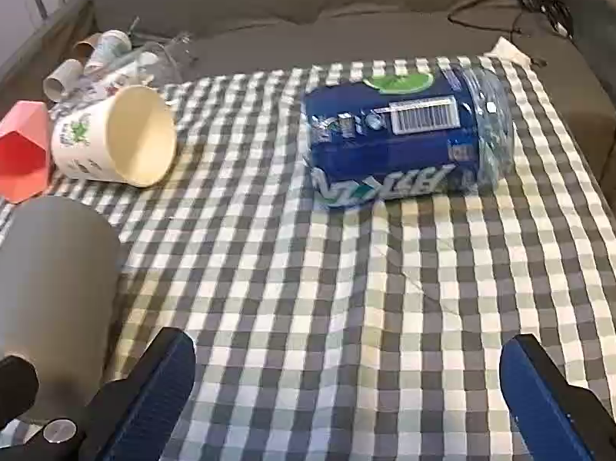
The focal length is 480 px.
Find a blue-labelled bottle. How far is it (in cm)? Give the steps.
Pixel: (419, 132)
Edge pixels: (309, 148), (511, 121)
Size in the image = √((511 - 309)² + (148 - 121)²) = 204 px
Physical size ≈ 10.8 cm
Depth = focal length · physical size / size in the image = 480 · 10.8 / 204 = 25.4 cm
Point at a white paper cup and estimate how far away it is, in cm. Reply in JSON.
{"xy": [124, 139], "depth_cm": 30.0}
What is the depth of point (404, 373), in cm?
20.1
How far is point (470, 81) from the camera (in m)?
0.248
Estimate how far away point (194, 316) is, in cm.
23.7
